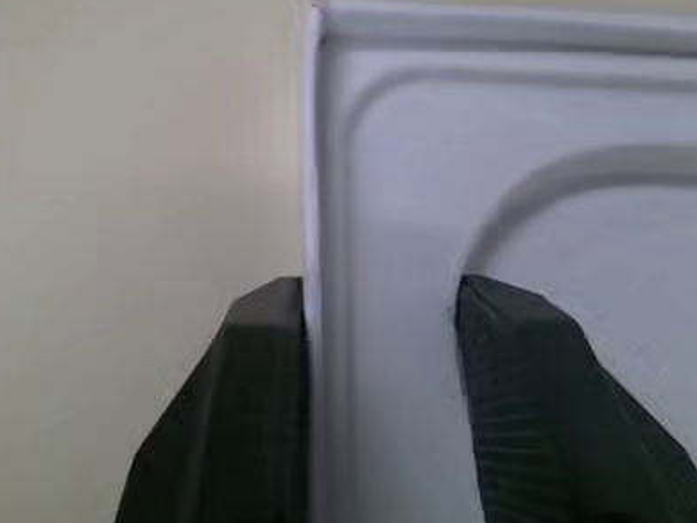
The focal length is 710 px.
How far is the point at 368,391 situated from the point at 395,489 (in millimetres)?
13

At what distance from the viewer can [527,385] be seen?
0.239 feet

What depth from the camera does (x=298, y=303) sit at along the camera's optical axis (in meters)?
0.08

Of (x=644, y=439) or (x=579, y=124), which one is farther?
(x=579, y=124)

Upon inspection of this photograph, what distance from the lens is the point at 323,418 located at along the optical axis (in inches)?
3.57

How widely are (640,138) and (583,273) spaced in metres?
0.02

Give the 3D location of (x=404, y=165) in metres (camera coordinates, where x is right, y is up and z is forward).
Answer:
(0.008, 0.014, 0.102)

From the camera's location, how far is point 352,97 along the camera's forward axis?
102mm

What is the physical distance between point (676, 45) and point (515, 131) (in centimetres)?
2.9

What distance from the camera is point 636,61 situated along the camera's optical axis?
111 millimetres

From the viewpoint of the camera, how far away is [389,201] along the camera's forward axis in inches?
3.97

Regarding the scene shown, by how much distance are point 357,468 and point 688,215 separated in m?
0.07

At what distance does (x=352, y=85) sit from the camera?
0.337ft

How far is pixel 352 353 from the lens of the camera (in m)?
0.10

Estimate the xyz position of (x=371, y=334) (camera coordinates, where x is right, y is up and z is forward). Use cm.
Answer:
(0.3, -1.0, 9.6)

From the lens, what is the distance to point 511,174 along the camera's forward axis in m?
0.11

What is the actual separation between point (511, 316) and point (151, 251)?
48 mm

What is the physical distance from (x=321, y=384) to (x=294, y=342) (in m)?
0.02

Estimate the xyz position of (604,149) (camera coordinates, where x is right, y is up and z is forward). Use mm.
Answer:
(40, 17, 111)

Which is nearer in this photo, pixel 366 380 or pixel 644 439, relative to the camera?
pixel 644 439
